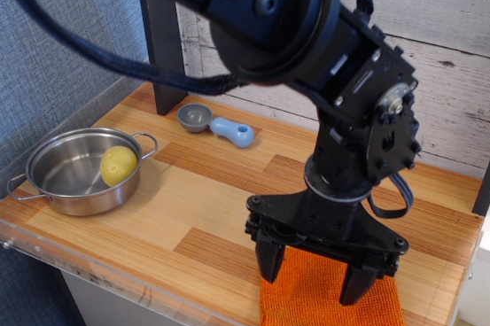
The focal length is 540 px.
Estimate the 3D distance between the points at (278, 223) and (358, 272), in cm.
5.9
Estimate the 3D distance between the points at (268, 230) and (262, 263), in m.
0.029
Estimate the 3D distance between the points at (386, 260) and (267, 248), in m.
0.076
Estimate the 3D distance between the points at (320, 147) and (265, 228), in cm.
7.8
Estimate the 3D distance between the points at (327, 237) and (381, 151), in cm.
8.0
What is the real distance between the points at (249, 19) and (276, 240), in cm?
19.1
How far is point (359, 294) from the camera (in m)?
0.355
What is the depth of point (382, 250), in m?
0.325
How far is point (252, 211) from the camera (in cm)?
33.4
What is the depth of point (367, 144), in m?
0.251
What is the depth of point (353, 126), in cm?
27.1
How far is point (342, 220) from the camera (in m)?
0.309
